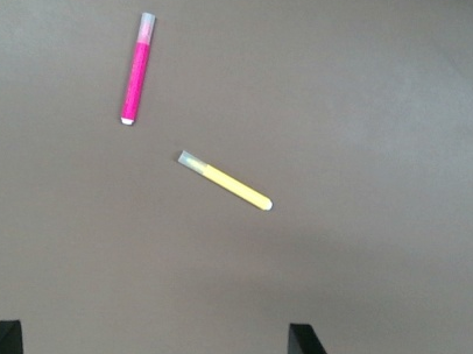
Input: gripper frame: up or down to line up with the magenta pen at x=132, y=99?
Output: up
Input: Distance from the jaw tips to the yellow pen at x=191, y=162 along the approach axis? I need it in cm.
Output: 40.8
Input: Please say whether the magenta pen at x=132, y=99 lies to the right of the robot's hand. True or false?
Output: false
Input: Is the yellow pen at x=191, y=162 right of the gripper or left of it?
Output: right
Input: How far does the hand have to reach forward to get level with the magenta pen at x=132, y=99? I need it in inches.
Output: 15.7
